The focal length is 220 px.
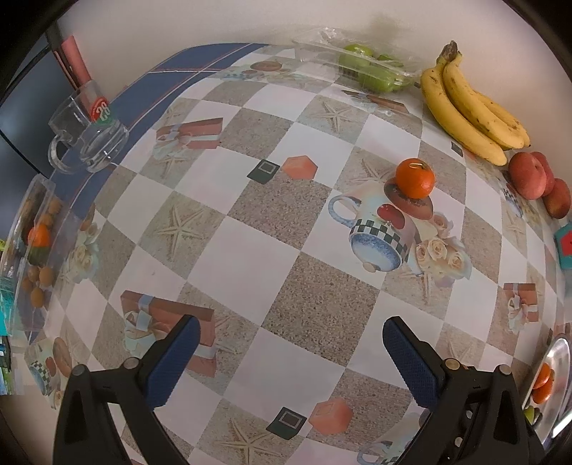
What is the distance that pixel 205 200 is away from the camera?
0.584 ft

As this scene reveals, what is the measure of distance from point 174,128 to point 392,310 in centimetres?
29.8

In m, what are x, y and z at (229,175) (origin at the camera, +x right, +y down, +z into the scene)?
(-0.054, -0.069, 0.185)

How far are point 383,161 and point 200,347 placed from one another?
8.97 inches

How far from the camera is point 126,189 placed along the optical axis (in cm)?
18.6

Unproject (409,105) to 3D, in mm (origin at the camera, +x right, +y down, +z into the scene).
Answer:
(173, -211, 229)

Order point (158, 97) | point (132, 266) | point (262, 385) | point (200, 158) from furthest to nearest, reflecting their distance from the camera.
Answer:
point (158, 97)
point (200, 158)
point (132, 266)
point (262, 385)

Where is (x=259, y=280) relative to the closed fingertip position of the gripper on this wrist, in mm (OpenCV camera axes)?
(-21, -14, 26)

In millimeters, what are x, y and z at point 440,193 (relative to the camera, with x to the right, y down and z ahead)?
(152, -59, 178)

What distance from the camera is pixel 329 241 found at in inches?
6.50

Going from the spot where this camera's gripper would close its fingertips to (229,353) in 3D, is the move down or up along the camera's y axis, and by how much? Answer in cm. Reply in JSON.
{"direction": "down", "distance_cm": 3.7}

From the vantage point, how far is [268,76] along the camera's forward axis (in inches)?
9.43

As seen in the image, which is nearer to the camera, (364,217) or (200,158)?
(364,217)

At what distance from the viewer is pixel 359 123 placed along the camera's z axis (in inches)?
8.01

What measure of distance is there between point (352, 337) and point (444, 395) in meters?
0.10

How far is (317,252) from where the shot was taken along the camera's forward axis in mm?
163

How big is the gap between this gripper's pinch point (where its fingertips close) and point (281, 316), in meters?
0.02

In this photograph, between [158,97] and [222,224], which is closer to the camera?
[222,224]

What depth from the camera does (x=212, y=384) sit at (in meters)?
0.13

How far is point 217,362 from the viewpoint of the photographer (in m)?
0.14

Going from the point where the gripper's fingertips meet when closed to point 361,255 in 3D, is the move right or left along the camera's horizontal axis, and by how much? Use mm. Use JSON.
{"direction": "right", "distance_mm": 55}

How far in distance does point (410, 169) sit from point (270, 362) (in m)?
0.18

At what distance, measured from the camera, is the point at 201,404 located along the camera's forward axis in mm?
125

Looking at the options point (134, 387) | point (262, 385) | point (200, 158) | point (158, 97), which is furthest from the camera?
point (158, 97)

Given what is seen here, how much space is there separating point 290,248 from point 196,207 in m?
0.09

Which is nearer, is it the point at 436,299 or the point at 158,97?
the point at 436,299

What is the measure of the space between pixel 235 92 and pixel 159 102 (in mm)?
140
